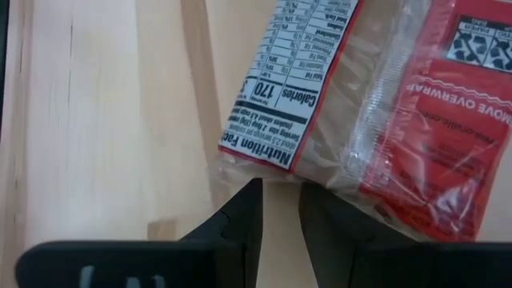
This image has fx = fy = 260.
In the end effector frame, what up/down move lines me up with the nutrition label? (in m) Up by 0.041 m.
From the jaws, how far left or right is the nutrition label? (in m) Left by 0.003 m.
